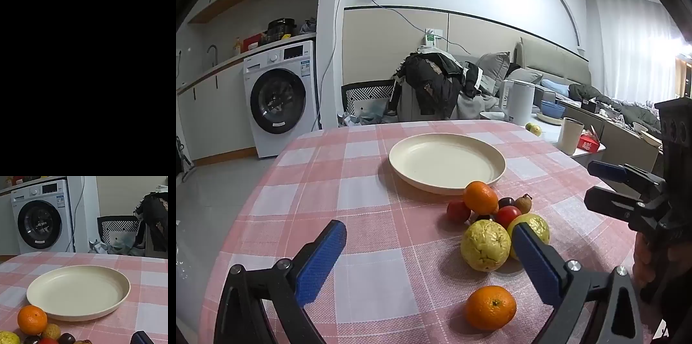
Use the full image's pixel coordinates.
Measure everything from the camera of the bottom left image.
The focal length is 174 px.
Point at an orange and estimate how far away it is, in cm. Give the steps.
Location: (32, 319)
Edges: (17, 315), (47, 326)
Span in the image = sqrt((47 - 17)^2 + (326 - 315)^2) = 32 px
Actual span: about 4.4 cm
Distance from the camera = focal length * actual span / span in the image = 174 * 4.4 / 32 = 23.9 cm
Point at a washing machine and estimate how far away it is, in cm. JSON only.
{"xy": [41, 218], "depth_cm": 169.9}
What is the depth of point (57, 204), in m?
1.519
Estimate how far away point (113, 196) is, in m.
1.797
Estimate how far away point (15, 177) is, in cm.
189.5
